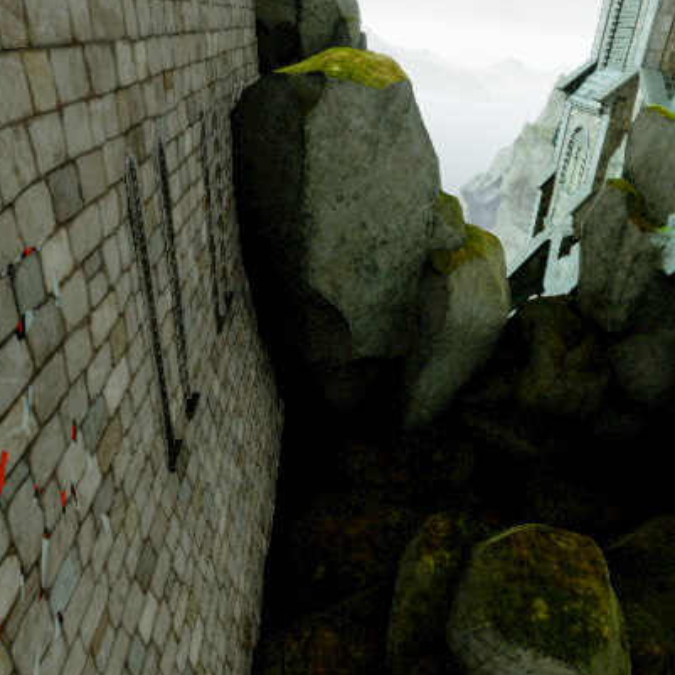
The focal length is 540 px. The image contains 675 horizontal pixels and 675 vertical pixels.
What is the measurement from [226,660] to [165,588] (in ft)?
8.47

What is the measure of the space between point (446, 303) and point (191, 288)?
18.7 ft

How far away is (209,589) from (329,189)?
6.44m

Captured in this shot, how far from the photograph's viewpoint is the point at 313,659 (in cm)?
892

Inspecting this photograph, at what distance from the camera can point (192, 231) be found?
24.9 feet

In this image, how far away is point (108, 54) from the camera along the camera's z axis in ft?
14.7

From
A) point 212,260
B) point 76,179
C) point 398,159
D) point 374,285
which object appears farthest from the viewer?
point 374,285

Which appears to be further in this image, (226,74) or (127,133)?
(226,74)

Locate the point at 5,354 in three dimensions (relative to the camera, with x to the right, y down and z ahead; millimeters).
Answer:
(-1844, 82, 3259)

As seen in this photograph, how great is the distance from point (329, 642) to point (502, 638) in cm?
348

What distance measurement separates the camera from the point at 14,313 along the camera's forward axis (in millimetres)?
3320

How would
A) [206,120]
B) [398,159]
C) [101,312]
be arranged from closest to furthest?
[101,312] → [206,120] → [398,159]

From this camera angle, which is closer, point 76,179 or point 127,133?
point 76,179

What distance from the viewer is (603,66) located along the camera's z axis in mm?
23102

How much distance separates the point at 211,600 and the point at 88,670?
322cm

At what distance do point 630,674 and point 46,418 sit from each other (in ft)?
25.8

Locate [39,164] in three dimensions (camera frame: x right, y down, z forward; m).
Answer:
(-1.82, -1.09, 3.51)

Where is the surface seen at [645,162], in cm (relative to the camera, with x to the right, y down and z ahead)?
(705, -401, 1147)

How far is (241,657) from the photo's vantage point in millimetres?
8757

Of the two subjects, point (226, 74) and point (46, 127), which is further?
point (226, 74)

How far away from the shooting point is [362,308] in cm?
1113

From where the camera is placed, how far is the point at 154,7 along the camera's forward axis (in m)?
5.57

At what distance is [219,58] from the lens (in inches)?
356
